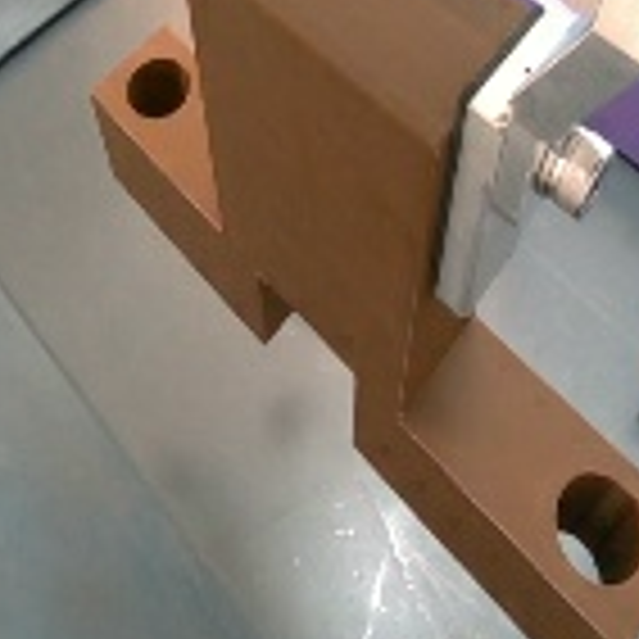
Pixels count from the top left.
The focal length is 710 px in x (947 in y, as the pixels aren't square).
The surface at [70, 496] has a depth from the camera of 35.8 cm.
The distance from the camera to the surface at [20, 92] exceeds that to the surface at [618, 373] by 8.6 cm.
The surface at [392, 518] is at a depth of 39.9 cm.
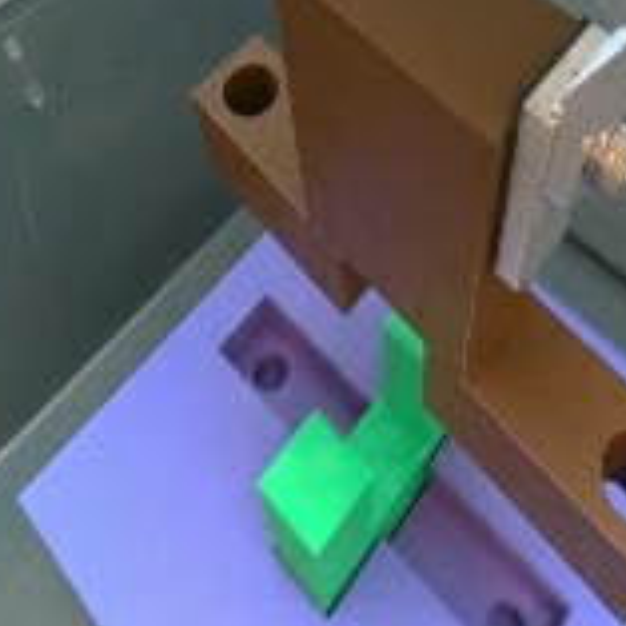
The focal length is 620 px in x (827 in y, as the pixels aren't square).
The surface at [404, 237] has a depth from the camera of 14.5 cm.
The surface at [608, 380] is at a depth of 15.8 cm.
